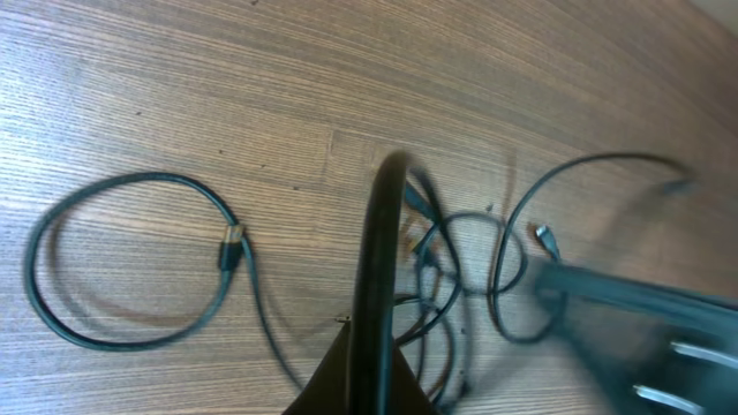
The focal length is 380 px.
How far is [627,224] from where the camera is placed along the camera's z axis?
462 millimetres

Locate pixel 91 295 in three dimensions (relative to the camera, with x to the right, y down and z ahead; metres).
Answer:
(-0.177, 0.055, 0.235)

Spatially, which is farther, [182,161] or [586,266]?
[586,266]

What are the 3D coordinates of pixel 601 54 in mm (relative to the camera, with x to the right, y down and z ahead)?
(262, -175, 419)

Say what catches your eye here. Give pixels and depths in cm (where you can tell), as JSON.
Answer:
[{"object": "glossy black flexible cord", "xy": [377, 265]}, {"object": "pale wood-grain table", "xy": [173, 80], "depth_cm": 24.6}]

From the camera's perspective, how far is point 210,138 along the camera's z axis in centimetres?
25.8

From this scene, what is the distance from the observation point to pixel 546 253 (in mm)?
404

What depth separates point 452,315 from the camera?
1.169 feet

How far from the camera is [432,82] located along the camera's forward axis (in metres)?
0.33

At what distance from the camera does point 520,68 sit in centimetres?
37.1

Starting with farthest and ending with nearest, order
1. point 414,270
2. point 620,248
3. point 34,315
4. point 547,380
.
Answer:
point 620,248 → point 547,380 → point 414,270 → point 34,315

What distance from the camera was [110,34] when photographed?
230mm

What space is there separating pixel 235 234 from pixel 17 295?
5.00 inches

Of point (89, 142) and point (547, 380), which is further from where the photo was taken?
point (547, 380)

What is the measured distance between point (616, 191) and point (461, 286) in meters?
0.25

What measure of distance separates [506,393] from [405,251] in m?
0.21

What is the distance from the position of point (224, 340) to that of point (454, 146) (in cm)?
25.0

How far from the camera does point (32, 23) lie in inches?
8.45
